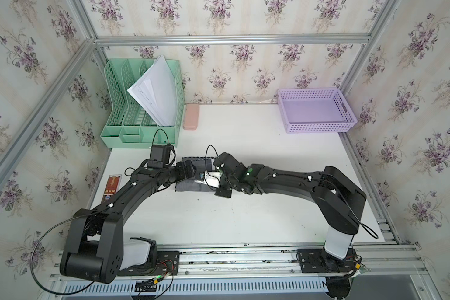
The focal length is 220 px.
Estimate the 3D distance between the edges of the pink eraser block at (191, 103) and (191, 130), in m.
0.179
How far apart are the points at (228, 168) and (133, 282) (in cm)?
48.7
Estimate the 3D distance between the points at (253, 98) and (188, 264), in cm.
84.8
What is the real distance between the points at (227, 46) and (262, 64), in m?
0.202
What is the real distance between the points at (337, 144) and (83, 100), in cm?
116.5
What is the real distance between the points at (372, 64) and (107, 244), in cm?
116.9
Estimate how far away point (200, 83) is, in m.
1.183
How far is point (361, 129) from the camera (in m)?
1.078
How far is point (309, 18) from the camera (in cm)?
93.8
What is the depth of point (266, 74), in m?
1.141
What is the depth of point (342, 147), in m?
1.059
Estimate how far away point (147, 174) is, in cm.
62.5
